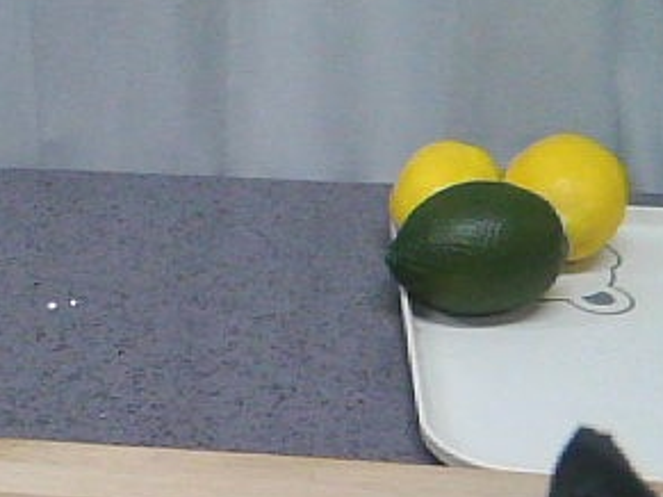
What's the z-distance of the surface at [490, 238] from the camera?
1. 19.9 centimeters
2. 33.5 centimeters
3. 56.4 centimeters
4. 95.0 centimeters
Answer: 3.
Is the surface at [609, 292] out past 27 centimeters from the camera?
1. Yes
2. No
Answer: 1.
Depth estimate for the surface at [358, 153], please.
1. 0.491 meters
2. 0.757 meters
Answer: 2.
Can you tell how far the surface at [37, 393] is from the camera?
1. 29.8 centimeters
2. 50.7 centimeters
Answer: 2.
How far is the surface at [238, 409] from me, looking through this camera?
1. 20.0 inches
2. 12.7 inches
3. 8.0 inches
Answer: 1.
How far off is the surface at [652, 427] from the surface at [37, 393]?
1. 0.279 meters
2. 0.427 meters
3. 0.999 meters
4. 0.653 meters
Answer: 1.
